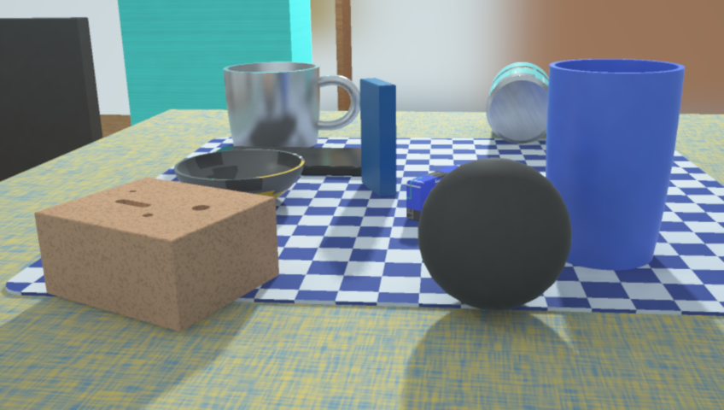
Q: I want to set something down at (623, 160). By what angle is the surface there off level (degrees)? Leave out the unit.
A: 88
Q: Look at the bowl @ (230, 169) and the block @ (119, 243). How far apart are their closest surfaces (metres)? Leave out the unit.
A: 0.058
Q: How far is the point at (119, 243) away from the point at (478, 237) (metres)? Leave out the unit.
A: 0.167
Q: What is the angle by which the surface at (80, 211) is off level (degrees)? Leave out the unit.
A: 0
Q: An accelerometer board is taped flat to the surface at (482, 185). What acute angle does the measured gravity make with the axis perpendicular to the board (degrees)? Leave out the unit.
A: 36
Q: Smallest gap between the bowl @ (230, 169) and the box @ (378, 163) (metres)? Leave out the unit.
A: 0.050
